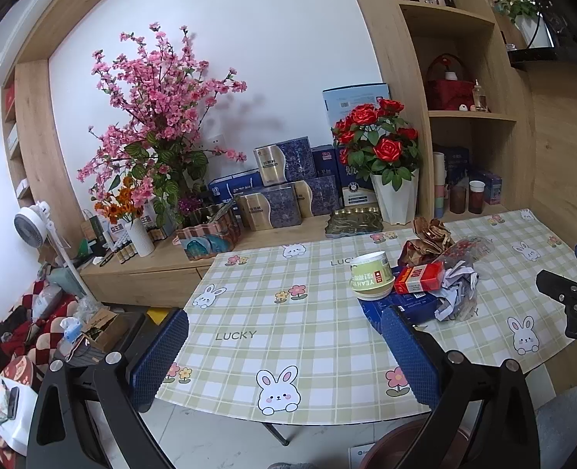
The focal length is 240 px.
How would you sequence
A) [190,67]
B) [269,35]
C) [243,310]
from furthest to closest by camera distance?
[190,67] → [269,35] → [243,310]

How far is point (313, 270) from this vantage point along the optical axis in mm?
617

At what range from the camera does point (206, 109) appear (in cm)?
94.0

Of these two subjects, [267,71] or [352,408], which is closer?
[352,408]

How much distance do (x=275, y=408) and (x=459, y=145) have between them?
1.199 metres

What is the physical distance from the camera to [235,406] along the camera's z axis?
315mm

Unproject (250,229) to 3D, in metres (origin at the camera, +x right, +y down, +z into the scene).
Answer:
(-0.168, -0.021, 1.033)

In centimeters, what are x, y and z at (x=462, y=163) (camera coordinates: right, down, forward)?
(78.6, -32.1, 82.9)

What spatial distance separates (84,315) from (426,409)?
1.403m

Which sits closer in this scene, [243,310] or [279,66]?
[243,310]

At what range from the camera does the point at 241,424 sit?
662 mm

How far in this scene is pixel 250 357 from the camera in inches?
16.14

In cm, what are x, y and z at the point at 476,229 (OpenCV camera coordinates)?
(58.9, -1.9, 57.5)

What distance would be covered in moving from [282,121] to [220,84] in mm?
323

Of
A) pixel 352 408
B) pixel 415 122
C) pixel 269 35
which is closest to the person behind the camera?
pixel 352 408

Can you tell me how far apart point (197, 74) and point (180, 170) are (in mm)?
479

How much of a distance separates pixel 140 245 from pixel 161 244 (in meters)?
0.129

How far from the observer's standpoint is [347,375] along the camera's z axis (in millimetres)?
334

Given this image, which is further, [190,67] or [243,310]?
[190,67]

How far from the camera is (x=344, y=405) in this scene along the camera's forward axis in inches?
11.20

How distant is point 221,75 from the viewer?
34.83 inches

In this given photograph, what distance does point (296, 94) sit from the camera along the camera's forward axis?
89.9 cm

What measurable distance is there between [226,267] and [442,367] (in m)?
0.718
